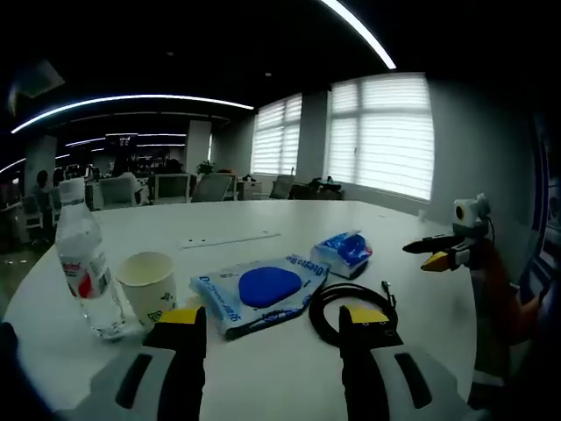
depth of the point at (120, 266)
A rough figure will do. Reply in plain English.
The depth of the point at (120, 266) is 14 cm.

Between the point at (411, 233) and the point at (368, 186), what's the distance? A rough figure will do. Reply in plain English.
The 3D distance between the point at (411, 233) and the point at (368, 186) comes to 172 cm.

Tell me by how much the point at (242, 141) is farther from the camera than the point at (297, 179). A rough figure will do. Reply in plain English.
Relative to the point at (297, 179), the point at (242, 141) is further back by 174 cm.

